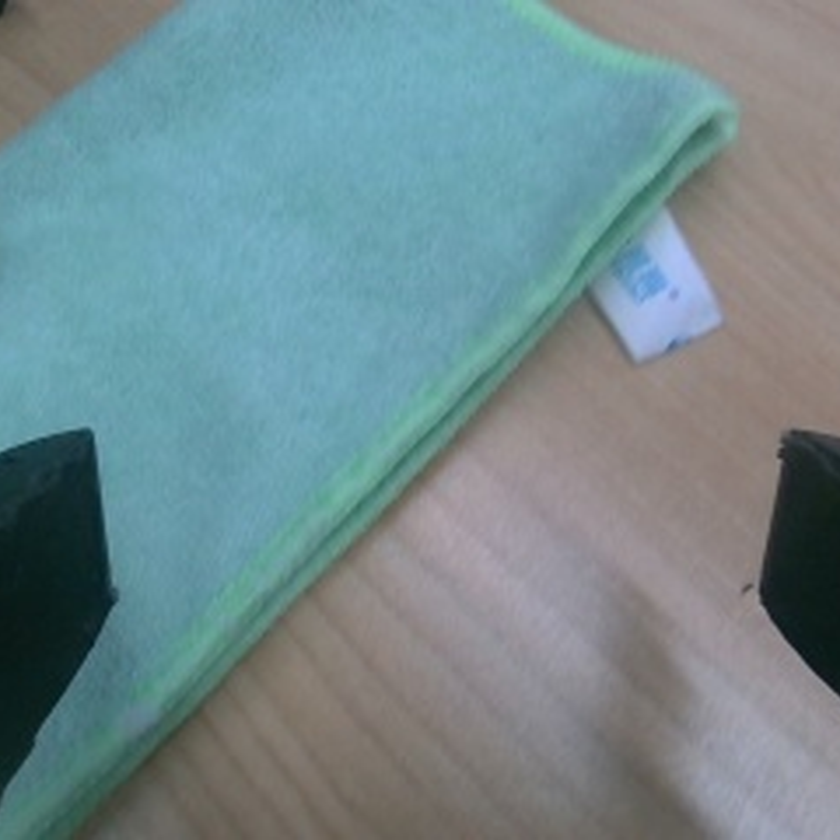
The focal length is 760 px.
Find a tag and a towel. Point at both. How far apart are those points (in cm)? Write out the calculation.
Tag: at (652, 292), depth ≈ 15.2 cm
Towel: at (299, 222), depth ≈ 15.8 cm
Offset in the image plane ≈ 7.3 cm
Depth offset = 15.8 − 15.2 = 0.6 cm
Total distance = √(offset in the image plane² + depth offset²) = √(7.3² + 0.6²) = 7.3 cm
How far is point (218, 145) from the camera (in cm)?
16.7
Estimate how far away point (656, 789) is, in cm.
11.6
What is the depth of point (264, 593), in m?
0.127
